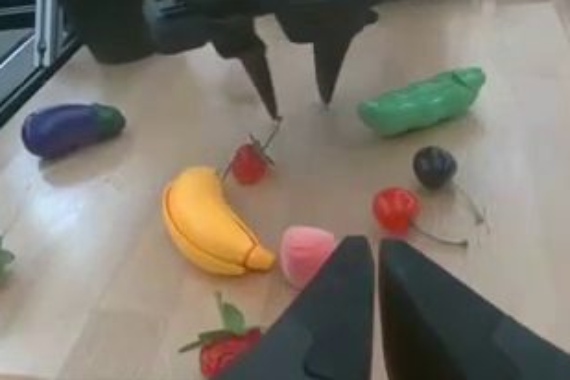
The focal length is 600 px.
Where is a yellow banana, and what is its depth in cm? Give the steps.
Location: (214, 238)
Edge pixels: (181, 250), (233, 214)
Size in the image = sqrt((233 - 181)**2 + (250 - 214)**2) = 63 px
Physical size ~ 3.4 cm
Depth = focal length * physical size / size in the image = 600 * 3.4 / 63 = 32.4 cm
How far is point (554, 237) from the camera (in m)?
0.31
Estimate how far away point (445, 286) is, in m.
0.08
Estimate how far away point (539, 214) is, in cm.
32.6
